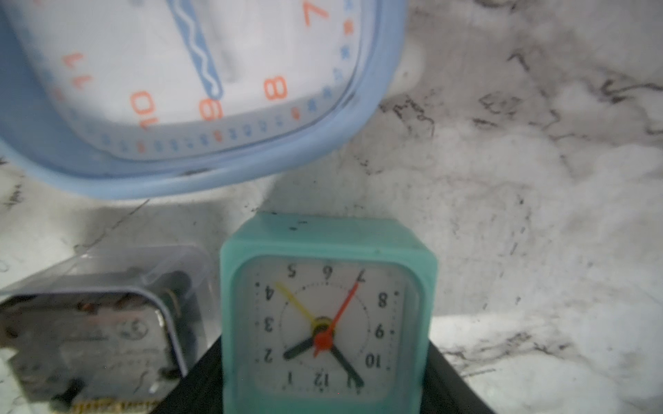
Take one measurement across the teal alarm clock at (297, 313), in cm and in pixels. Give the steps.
Physical size ~ 5.8 cm
Edges: (222, 313), (431, 313)
Size in pixels = 431 - 222 = 209 px
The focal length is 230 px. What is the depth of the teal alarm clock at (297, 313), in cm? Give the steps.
Depth = focal length * physical size / size in pixels = 230 * 5.8 / 209 = 6.4 cm
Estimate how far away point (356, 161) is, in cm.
8.4
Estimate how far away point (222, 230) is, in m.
0.092
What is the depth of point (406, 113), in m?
0.080
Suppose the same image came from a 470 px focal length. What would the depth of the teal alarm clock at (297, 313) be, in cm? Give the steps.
Depth = focal length * physical size / size in pixels = 470 * 5.8 / 209 = 13.0 cm
